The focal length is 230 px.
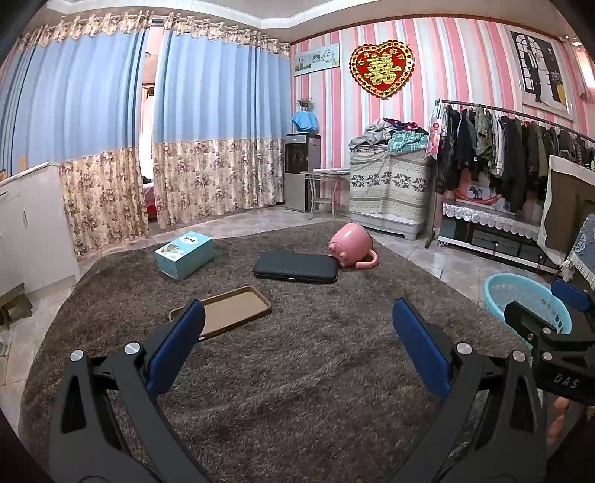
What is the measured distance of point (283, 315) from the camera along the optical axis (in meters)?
0.314

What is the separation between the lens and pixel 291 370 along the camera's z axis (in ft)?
0.727

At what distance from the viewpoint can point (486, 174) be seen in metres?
1.600

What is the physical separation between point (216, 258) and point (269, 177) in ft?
8.897

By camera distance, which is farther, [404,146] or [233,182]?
[233,182]

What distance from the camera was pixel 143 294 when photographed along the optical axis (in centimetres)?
33.4

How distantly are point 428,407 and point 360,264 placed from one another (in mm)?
303

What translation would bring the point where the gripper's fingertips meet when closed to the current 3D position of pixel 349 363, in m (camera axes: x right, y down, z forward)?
(0.059, 0.108, 0.096)

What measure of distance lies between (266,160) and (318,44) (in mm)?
1928

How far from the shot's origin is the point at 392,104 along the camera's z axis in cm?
211.4

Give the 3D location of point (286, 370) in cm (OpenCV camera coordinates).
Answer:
(-1.2, 14.7, 22.2)

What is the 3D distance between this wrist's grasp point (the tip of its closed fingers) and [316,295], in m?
0.242

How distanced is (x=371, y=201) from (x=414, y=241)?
566 mm

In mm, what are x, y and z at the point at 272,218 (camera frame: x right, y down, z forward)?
(-298, -210, 2686)

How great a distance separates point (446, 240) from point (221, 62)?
123.53 inches

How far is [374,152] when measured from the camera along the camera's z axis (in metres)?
1.986

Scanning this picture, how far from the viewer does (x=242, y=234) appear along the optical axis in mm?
2187

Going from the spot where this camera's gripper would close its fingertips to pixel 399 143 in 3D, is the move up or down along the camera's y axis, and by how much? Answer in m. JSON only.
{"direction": "up", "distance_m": 0.858}

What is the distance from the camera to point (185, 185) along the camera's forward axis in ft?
7.480

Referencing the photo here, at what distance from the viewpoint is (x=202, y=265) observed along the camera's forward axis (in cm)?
44.3

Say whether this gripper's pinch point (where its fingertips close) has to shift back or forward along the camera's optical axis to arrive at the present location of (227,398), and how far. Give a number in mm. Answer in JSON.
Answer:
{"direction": "forward", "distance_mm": 51}

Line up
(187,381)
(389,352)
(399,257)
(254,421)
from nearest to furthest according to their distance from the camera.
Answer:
1. (254,421)
2. (187,381)
3. (389,352)
4. (399,257)

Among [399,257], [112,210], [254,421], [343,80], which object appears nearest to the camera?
[254,421]

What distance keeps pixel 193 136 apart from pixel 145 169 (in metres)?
0.642

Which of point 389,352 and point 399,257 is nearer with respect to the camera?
point 389,352

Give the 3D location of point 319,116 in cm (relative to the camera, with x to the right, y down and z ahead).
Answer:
(29.4, -162.8, 280.2)

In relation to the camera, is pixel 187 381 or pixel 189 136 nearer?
pixel 187 381
